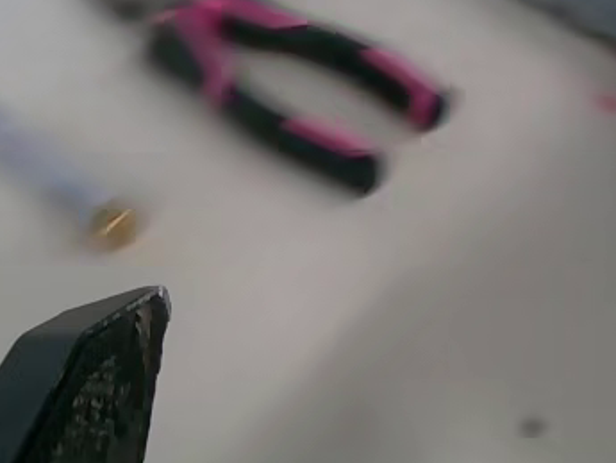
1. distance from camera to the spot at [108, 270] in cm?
17.7 cm
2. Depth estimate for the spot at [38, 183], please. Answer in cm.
19.1 cm
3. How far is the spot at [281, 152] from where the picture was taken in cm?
20.4 cm
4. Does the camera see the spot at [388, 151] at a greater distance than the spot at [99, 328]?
yep
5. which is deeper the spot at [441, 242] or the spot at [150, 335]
the spot at [441, 242]
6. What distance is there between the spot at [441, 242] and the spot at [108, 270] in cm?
8.6 cm
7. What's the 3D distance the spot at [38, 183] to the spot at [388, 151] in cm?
9.8 cm
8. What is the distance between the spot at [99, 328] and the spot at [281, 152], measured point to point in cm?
13.2 cm
